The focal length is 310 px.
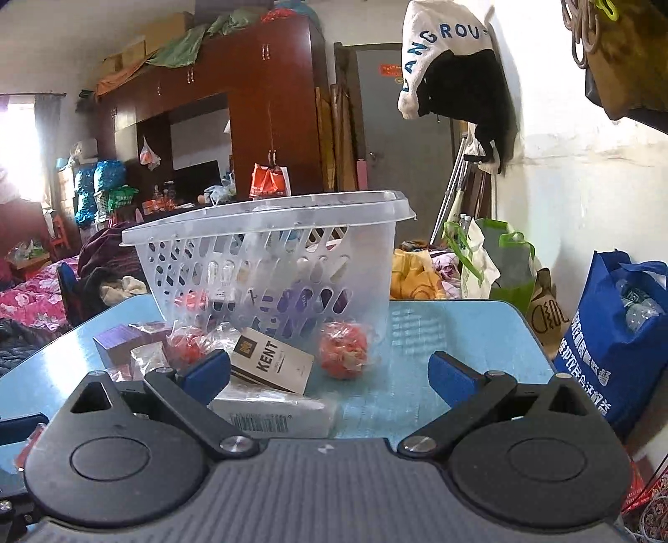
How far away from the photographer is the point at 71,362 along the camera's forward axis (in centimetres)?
26.4

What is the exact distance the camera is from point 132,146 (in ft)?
8.591

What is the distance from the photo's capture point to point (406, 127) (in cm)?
240.0

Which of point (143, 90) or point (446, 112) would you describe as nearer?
point (446, 112)

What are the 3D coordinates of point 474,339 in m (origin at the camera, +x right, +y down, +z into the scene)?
(0.135, 0.057, 0.265)

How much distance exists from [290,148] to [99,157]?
8.163 ft

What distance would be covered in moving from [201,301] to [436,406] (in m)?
0.223

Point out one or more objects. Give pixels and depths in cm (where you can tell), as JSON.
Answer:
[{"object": "blue shopping bag", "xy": [614, 330]}, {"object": "white barcode box", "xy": [272, 412], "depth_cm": 16.9}, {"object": "green bag", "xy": [501, 259], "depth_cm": 66.6}, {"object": "wrapped red ball", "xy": [345, 349], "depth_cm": 22.7}, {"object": "KENT box", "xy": [272, 361], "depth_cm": 21.4}]

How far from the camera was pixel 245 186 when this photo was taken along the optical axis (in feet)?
8.276

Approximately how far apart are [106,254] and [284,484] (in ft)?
4.945

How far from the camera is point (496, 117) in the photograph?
1.012m

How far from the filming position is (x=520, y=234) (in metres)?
0.730

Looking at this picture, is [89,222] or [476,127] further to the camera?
[89,222]

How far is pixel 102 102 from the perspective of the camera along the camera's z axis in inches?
97.58

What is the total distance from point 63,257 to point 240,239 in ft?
11.628

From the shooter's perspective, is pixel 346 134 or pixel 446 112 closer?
pixel 446 112

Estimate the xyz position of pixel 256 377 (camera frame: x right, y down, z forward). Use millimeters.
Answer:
(-50, 67, 200)

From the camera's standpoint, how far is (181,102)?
2366 millimetres
